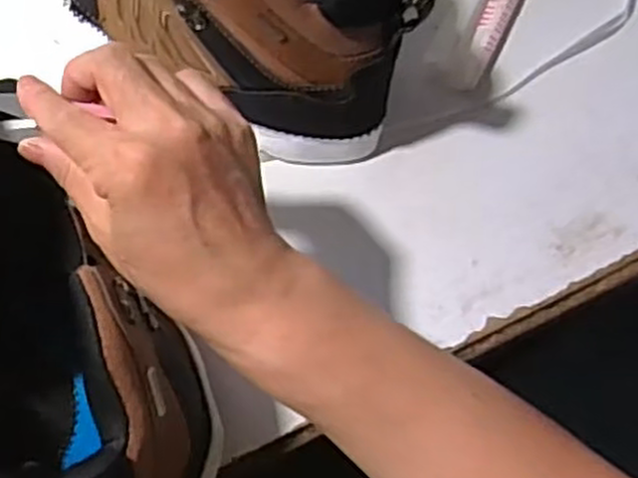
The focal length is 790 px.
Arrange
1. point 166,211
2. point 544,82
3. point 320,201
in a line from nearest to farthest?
point 166,211 → point 320,201 → point 544,82

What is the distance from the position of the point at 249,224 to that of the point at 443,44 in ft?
0.839

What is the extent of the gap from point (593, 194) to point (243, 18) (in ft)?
0.777

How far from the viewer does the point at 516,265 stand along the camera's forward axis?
48.1cm

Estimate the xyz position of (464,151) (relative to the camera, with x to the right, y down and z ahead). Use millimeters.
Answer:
(82, -54, 502)

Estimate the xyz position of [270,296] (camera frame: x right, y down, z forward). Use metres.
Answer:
(-0.020, 0.021, 0.307)

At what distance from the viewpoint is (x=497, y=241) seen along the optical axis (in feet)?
1.593

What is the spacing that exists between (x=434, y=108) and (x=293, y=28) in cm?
14.1

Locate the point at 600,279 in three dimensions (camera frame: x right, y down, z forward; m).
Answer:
(0.147, 0.020, 0.485)

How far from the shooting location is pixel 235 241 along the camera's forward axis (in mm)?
299

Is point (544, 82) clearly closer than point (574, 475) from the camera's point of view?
No

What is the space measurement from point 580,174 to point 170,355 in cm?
28.3

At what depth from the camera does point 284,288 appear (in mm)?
312

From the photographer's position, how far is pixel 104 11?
0.480 metres

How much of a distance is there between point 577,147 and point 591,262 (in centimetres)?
7.8

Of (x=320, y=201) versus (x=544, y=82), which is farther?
(x=544, y=82)

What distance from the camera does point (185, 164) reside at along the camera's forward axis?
11.26 inches

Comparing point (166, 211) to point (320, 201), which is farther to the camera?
point (320, 201)

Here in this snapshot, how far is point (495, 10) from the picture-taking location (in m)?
0.540

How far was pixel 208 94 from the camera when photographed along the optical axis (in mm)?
325

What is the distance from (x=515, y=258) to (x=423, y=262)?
5.1cm

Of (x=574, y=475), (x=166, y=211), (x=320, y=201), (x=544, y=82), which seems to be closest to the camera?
(x=166, y=211)

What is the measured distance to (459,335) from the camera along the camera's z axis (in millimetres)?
456
